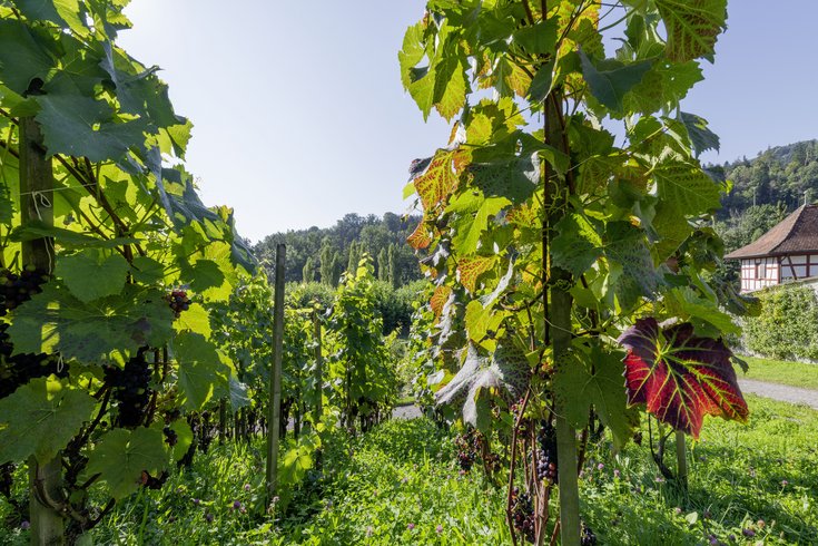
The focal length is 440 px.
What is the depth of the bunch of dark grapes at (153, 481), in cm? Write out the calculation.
Edge pixels: (141, 476), (168, 476)
Real size ≈ 7.8 cm
Apparent size = 168 - 141 = 27 px
Depth = focal length × real size / apparent size = 440 × 7.8 / 27 = 127.1 cm
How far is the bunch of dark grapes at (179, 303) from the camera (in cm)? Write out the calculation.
Edge pixels: (173, 290), (184, 311)
Real size ≈ 6.6 cm
Apparent size = √((184 - 173)² + (311 - 290)²) = 24 px
Depth = focal length × real size / apparent size = 440 × 6.6 / 24 = 121.0 cm
